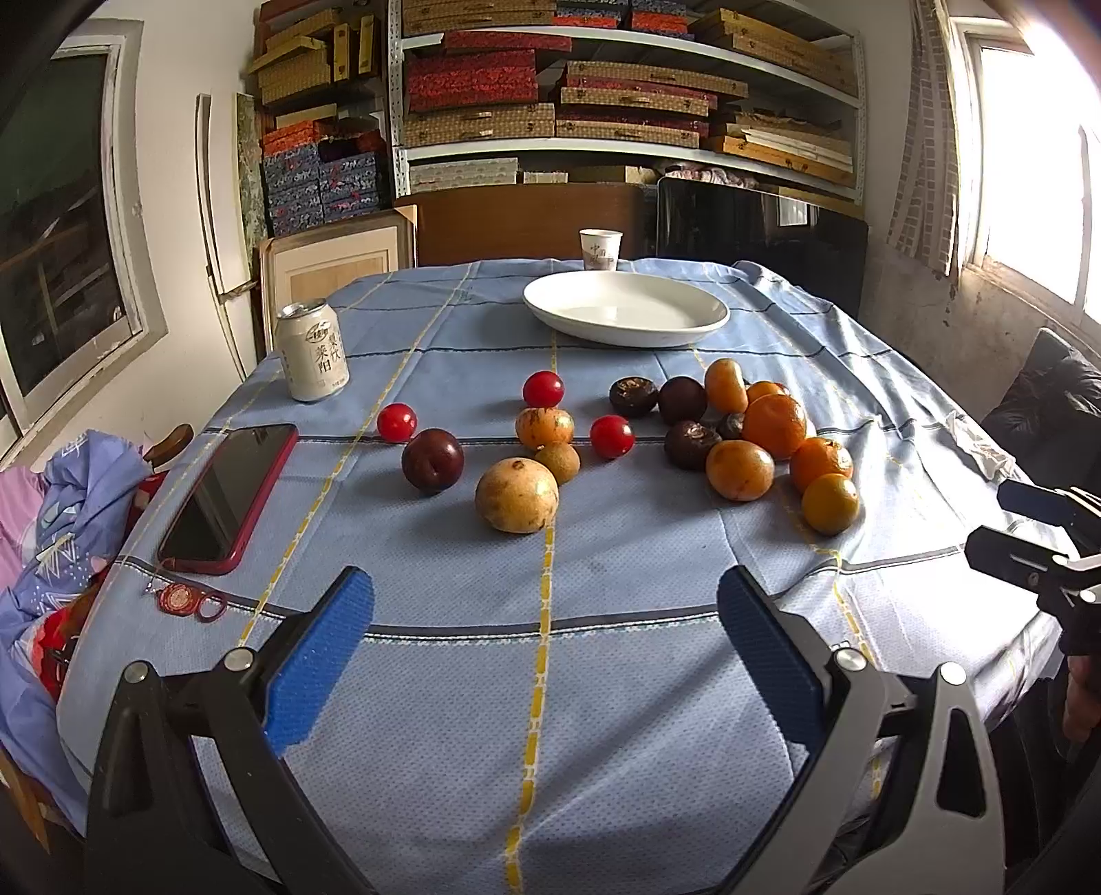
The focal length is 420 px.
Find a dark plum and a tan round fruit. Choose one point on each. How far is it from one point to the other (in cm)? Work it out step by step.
Dark plum: pixel (432, 459), depth ≈ 25.1 cm
Tan round fruit: pixel (517, 496), depth ≈ 22.0 cm
Offset in the image plane ≈ 5.7 cm
Depth offset = 25.1 - 22.0 = 3.1 cm
Total distance = √(offset in the image plane² + depth offset²) = √(5.7² + 3.1²) = 6.5 cm
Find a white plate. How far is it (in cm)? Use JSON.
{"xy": [625, 308], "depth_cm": 54.3}
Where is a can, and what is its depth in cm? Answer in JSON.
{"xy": [310, 351], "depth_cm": 33.6}
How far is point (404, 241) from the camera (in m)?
1.290
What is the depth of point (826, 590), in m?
0.168
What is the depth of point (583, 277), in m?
0.578
